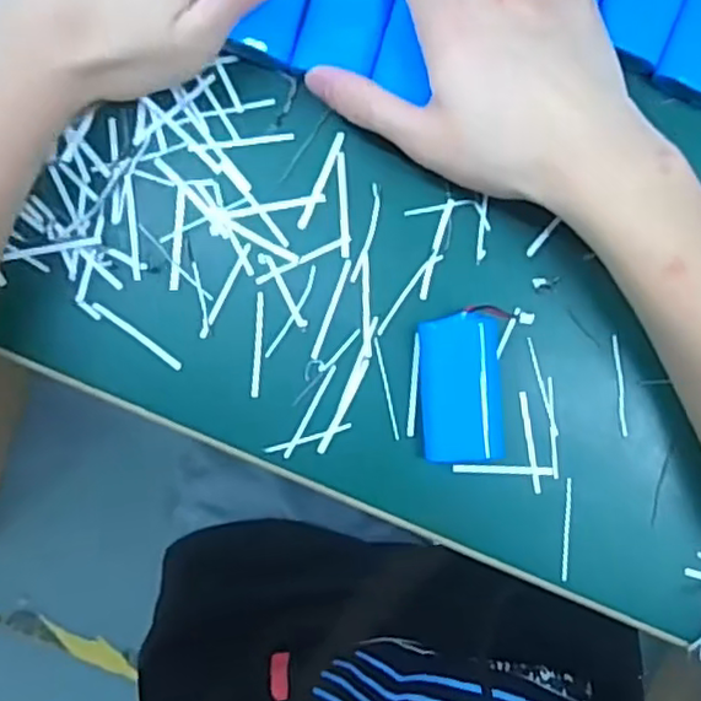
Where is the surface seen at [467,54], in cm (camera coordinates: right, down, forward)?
(5.0, -12.3, 32.2)

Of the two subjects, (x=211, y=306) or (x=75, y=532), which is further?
(x=75, y=532)

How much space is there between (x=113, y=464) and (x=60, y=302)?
2.417 feet

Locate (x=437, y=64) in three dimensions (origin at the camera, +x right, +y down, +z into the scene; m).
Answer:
(0.039, -0.122, 0.331)

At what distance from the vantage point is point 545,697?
417 millimetres

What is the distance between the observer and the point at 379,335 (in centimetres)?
37.6

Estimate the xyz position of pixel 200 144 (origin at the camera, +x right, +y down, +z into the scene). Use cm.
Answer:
(-6.9, -9.8, 38.7)

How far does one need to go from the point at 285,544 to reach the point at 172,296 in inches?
9.25

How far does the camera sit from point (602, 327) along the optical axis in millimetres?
367

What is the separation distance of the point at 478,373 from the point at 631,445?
0.285 feet

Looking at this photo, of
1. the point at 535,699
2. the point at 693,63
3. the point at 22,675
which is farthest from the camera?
the point at 22,675

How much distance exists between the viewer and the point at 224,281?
15.13 inches

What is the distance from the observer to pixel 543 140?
315 mm

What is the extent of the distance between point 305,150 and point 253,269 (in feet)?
0.21

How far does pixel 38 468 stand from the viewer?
1112 millimetres

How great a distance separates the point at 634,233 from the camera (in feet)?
1.01

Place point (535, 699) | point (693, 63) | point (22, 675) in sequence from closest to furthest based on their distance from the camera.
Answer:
point (693, 63), point (535, 699), point (22, 675)

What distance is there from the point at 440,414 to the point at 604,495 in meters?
0.09

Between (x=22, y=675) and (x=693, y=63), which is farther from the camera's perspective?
(x=22, y=675)

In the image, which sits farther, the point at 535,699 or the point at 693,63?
the point at 535,699

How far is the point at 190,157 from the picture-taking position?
1.271 feet

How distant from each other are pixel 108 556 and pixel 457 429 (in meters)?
0.88

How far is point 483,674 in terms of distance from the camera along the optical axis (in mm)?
424
